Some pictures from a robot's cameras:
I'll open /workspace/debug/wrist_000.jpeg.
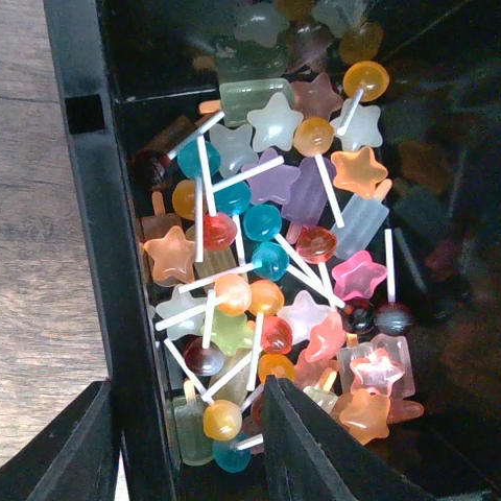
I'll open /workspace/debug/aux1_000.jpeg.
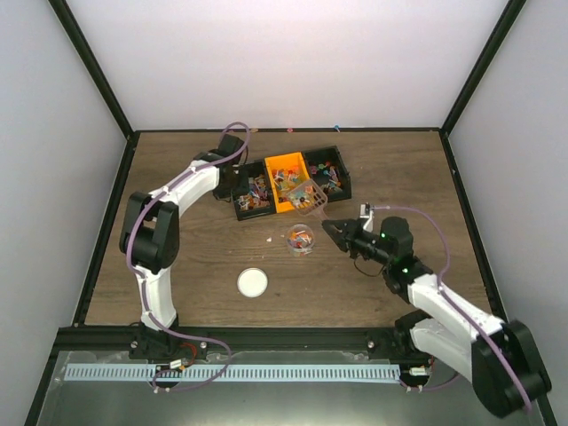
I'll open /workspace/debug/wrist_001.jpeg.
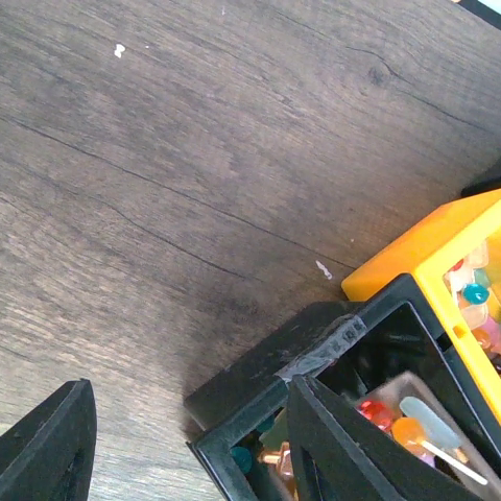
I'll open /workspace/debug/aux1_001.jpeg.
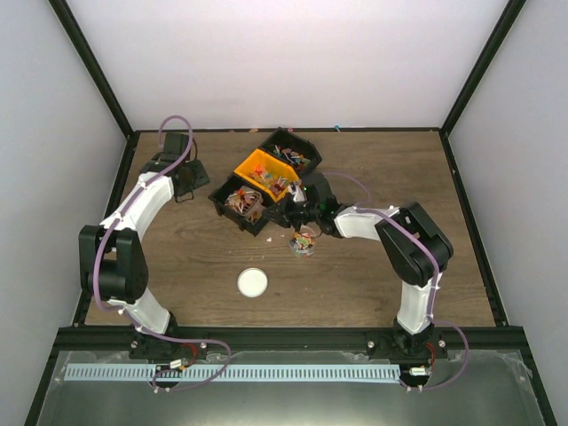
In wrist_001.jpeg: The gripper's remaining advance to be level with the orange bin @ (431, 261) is 94 mm.
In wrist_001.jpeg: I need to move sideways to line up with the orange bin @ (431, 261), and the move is 109 mm to the right.
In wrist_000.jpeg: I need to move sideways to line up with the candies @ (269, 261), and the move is 29 mm to the right.
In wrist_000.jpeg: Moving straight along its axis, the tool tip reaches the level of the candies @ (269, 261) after 64 mm.
